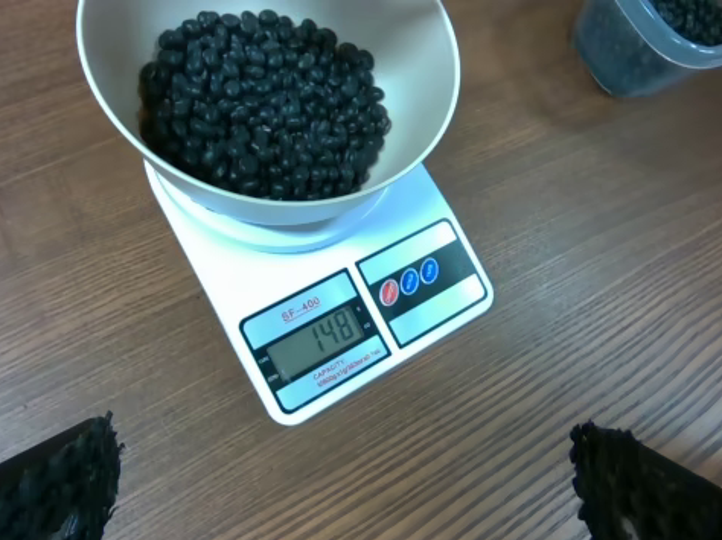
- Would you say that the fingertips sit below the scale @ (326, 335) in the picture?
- Yes.
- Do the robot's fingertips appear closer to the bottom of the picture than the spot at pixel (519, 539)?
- No.
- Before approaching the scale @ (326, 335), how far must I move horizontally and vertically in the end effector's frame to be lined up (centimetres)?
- Left 1.8 cm, then down 7.6 cm.
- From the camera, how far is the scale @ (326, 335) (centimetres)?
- Approximately 26.9 cm.
